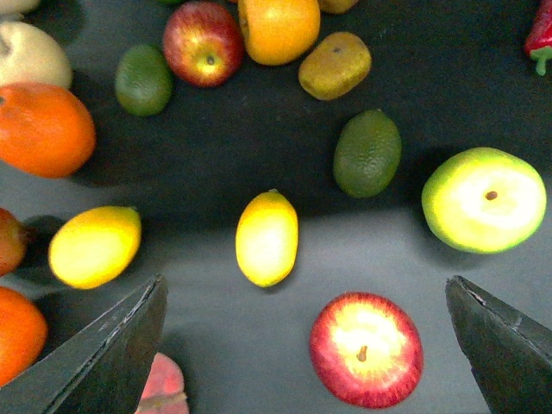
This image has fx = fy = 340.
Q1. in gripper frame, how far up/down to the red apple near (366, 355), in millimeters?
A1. down 125 millimeters

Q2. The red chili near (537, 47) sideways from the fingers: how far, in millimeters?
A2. right 224 millimeters

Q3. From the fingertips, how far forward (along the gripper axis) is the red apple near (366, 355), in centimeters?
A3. ~7 centimeters

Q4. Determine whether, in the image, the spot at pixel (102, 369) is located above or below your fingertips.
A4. below

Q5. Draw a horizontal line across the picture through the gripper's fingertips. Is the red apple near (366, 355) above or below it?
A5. below

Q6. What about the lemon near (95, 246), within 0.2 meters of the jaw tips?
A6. no

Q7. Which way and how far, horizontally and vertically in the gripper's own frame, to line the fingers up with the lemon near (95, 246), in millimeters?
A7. left 164 millimeters / down 104 millimeters

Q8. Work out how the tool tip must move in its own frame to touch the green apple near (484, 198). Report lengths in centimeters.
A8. right 14 centimeters / down 4 centimeters / forward 14 centimeters

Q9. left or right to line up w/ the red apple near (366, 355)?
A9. right

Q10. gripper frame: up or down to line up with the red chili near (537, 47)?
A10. up

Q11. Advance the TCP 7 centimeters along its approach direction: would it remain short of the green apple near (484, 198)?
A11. yes

